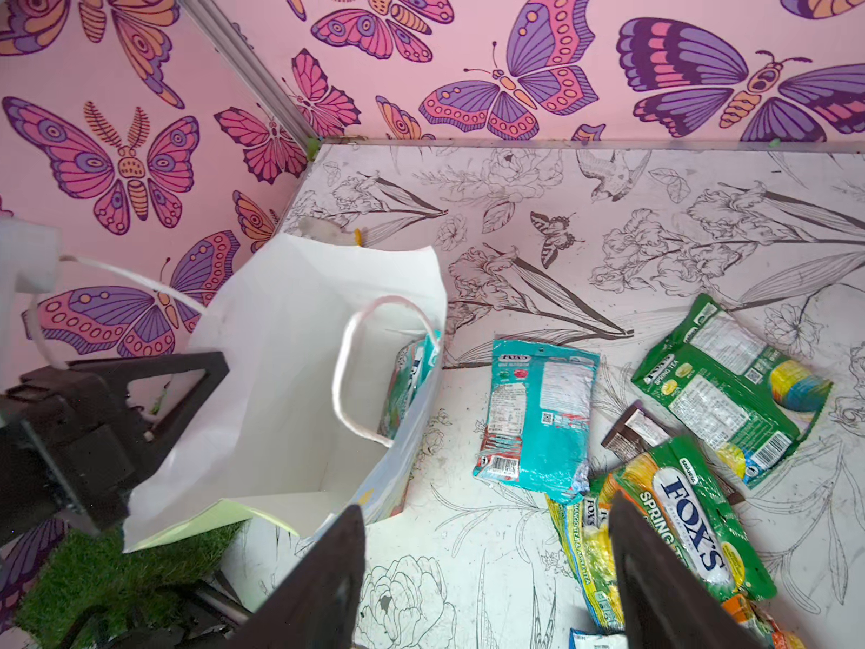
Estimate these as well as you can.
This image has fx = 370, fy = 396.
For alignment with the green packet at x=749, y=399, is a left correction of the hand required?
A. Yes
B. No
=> B
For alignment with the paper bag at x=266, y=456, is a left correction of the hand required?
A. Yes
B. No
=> A
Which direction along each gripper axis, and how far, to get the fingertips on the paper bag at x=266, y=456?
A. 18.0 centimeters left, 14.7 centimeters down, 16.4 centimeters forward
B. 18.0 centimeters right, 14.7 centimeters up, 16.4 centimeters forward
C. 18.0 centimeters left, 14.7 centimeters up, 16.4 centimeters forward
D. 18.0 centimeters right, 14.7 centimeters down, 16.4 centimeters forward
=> A
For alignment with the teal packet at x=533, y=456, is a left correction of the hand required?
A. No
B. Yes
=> A
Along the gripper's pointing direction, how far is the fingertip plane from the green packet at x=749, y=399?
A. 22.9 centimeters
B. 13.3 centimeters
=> A
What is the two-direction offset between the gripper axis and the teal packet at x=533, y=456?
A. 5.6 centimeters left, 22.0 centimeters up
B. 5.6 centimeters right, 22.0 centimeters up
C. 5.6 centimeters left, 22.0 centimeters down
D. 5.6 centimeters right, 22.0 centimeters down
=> D
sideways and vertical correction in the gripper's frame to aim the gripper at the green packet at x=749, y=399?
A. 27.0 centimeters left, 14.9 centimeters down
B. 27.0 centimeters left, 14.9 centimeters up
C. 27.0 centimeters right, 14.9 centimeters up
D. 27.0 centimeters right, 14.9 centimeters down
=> D
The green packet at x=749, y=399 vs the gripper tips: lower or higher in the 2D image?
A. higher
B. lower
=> A
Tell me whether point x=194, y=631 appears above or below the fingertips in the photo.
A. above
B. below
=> B
